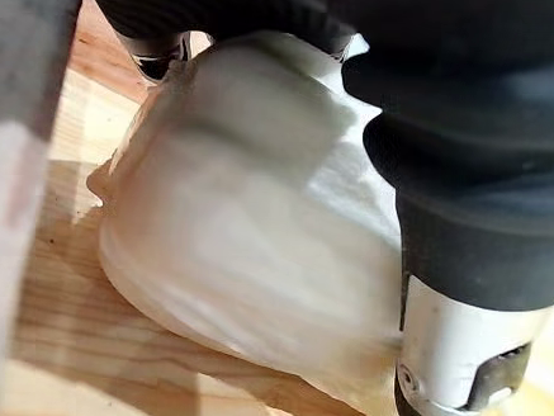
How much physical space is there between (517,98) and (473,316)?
0.04m

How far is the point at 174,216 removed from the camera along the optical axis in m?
0.09

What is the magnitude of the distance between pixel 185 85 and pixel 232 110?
0.046 ft

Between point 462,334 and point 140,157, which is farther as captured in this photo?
point 140,157

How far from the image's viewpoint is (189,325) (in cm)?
9.6

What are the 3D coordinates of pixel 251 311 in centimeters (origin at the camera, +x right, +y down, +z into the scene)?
(-0.6, 2.5, 9.1)

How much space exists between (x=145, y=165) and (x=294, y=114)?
3.7cm

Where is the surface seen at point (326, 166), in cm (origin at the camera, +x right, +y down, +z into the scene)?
(1.1, -0.9, 8.5)

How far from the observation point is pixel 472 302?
2.48 inches

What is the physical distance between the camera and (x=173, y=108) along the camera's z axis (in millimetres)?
93

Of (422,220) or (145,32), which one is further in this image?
(145,32)

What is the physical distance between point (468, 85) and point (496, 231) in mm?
22

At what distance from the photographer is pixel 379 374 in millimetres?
95

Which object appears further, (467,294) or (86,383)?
(86,383)

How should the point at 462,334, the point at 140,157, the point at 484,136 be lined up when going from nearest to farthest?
the point at 484,136, the point at 462,334, the point at 140,157

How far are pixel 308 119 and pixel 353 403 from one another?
78mm

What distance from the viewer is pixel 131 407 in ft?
0.31

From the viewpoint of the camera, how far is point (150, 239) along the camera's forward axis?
0.292ft

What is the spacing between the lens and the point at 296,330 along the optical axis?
0.09 meters

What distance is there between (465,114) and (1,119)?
3.11 inches

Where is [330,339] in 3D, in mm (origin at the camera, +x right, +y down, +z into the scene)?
(13, 32, 90)

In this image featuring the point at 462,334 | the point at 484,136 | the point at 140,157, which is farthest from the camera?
the point at 140,157

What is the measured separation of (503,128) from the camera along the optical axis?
4.5 centimetres
